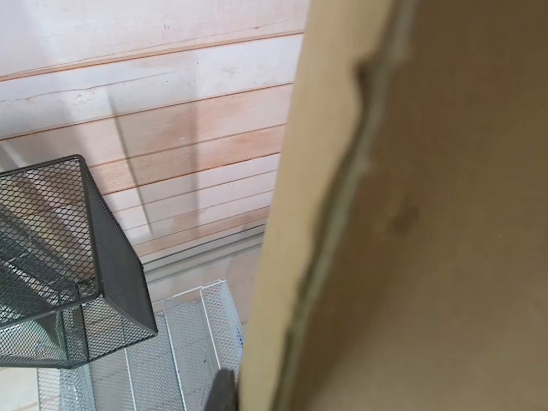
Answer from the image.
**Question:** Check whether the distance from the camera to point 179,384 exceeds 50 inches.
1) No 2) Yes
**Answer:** 1

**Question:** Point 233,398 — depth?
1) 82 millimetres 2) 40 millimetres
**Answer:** 1

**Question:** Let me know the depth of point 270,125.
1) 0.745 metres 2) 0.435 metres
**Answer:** 2

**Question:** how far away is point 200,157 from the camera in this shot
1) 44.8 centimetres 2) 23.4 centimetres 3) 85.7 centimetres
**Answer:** 1

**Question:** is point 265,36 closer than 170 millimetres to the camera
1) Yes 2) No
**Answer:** 2

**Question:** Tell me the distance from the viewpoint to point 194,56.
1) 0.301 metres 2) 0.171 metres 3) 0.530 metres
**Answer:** 1

